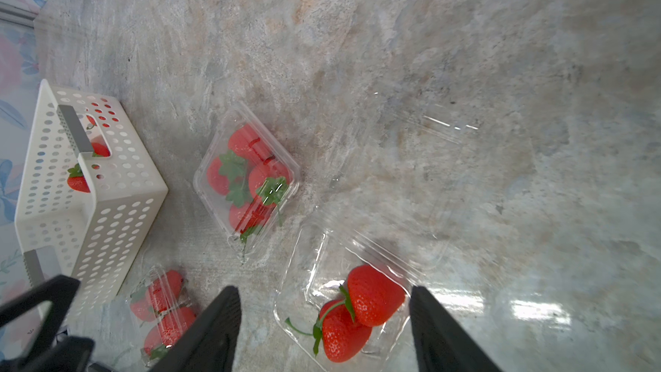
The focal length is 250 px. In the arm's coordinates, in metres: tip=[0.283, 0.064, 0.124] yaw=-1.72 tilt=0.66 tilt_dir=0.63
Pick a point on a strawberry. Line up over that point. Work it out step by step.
Strawberry: at (376, 294)
Spot straight below the gripper: (400, 224)
Error right in the picture ≈ -0.009 m
Error up in the picture ≈ -0.041 m
Picture right, in the arm's axes = (cos(yaw), sin(yaw)) = (cos(-1.72), sin(-1.72)) = (-0.149, -0.989)
Picture up, in the arm's axes = (-sin(yaw), cos(yaw)) = (0.989, -0.149)
Move = error right * picture right + error up * picture up = -0.009 * (-0.149, -0.989) + (-0.041) * (0.989, -0.149) = (-0.039, 0.015) m
Goal = tip + move = (0.283, 0.064) + (-0.039, 0.015) = (0.244, 0.079) m
Distance to move = sqrt((-0.039)^2 + 0.015^2) = 0.042 m
Lined up to begin with (within 0.02 m)? 0.042 >= 0.02, so no
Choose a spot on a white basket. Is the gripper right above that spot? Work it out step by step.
White basket: at (94, 227)
Spot straight below the gripper: (400, 224)
Error right in the picture ≈ -0.330 m
Error up in the picture ≈ -0.030 m
Picture right, in the arm's axes = (cos(yaw), sin(yaw)) = (cos(-1.72), sin(-1.72)) = (-0.149, -0.989)
Picture up, in the arm's axes = (-sin(yaw), cos(yaw)) = (0.989, -0.149)
Move = error right * picture right + error up * picture up = -0.330 * (-0.149, -0.989) + (-0.030) * (0.989, -0.149) = (0.019, 0.331) m
Goal = tip + move = (0.283, 0.064) + (0.019, 0.331) = (0.302, 0.395) m
Distance to move = sqrt(0.019^2 + 0.331^2) = 0.332 m
Lined up (within 0.02 m)? 0.332 >= 0.02, so no
